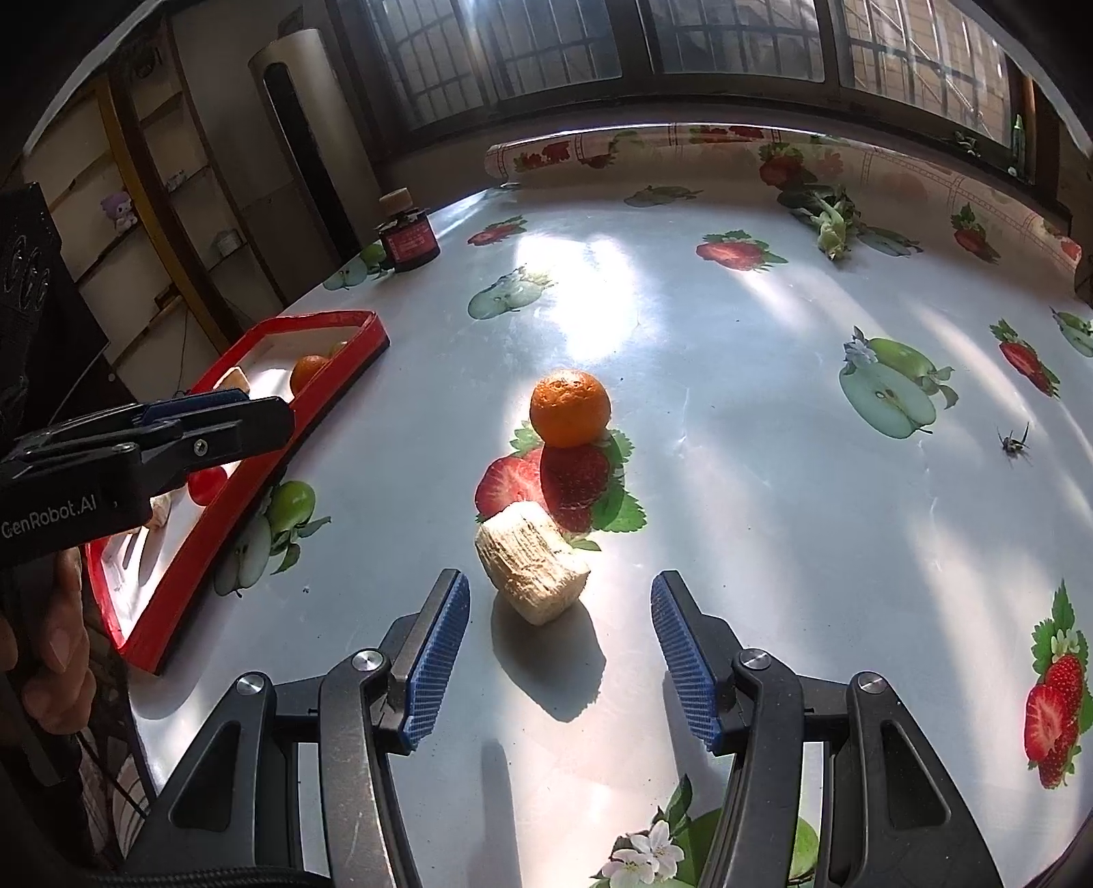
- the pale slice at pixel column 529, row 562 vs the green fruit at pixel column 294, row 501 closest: the pale slice
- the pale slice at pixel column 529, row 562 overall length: 39 mm
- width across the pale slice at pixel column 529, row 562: 27 mm
